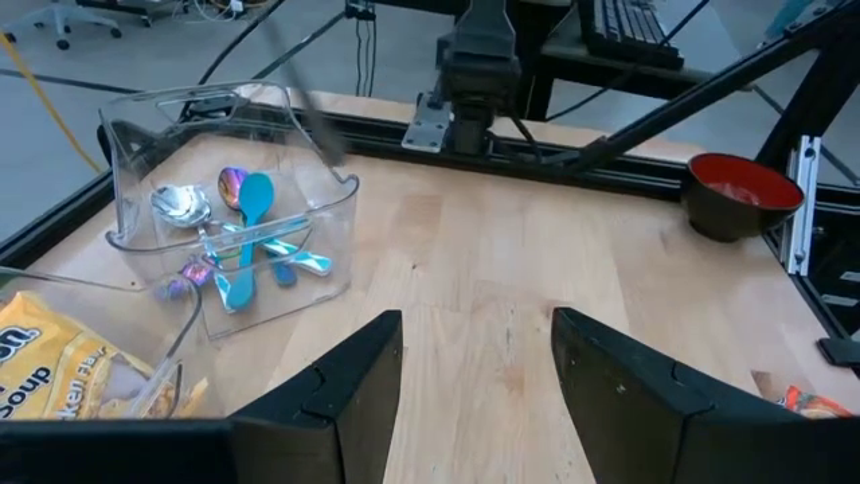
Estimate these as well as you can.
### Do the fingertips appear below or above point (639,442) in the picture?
Above.

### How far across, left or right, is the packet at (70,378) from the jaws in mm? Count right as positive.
-210

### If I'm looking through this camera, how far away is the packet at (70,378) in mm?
236

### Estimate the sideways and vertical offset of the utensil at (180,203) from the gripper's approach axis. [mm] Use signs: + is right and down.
(-260, 50)

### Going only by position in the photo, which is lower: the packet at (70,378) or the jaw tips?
The packet at (70,378).

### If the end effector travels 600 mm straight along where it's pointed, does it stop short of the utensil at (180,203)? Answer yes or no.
No.

